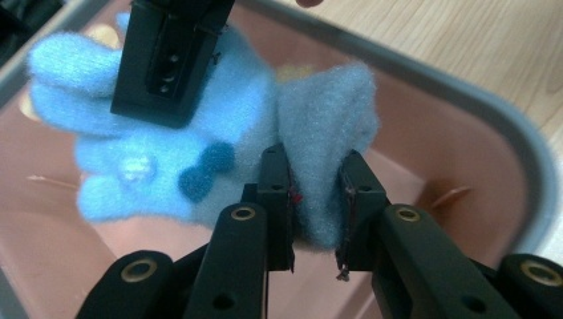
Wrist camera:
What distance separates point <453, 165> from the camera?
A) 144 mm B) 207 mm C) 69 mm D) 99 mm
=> A)
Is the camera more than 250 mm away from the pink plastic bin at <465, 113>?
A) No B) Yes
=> A)
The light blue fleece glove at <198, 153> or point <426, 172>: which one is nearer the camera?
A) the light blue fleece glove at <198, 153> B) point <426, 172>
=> A)
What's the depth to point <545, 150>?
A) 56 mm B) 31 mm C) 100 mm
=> C)
